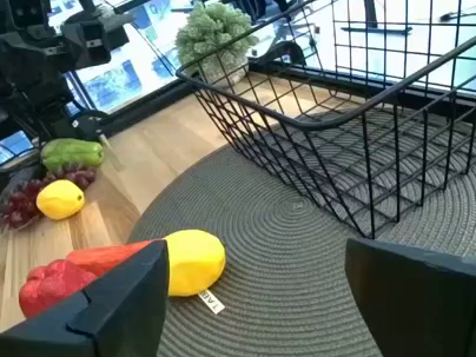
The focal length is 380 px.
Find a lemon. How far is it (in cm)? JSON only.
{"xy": [60, 200], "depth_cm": 50.7}
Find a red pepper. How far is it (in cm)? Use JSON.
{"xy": [55, 281], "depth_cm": 29.6}
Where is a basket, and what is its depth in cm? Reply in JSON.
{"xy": [364, 111], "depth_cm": 22.3}
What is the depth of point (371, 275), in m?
0.089
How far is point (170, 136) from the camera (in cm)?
63.2
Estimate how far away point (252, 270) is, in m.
0.323
